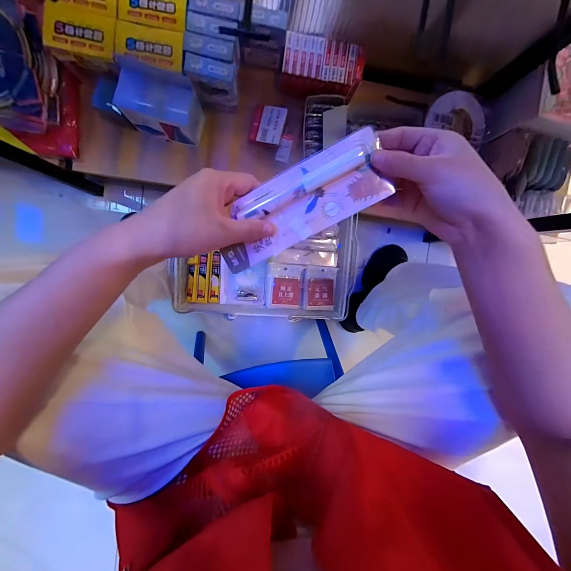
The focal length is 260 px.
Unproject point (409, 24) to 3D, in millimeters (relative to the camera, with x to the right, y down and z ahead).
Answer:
(246, -516, 524)

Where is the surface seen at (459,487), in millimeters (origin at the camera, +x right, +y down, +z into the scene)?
(142, 165, 216)

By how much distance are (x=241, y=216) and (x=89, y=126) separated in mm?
533

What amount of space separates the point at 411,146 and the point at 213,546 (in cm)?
33.8

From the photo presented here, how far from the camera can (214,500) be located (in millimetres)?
263

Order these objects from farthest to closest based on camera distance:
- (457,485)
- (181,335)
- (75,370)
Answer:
(181,335) > (75,370) > (457,485)

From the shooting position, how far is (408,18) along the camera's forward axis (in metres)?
0.516

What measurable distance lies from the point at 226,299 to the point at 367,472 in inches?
17.45

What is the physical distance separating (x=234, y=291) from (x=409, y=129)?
0.453 metres

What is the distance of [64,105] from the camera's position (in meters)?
0.505

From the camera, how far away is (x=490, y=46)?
1.772ft

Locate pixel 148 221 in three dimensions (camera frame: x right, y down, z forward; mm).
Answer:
(-102, -47, 196)

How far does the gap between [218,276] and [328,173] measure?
0.402m

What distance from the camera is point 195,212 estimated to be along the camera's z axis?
7.84 inches

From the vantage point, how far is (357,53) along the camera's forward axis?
50.3 centimetres

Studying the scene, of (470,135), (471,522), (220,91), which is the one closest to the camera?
(471,522)

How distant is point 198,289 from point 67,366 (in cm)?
33.3

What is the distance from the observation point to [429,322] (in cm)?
36.9

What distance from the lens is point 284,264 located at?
0.575m

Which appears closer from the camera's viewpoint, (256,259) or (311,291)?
(256,259)

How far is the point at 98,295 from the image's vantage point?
0.211 meters

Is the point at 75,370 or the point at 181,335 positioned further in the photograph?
the point at 181,335

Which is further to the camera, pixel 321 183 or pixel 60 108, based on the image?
pixel 60 108
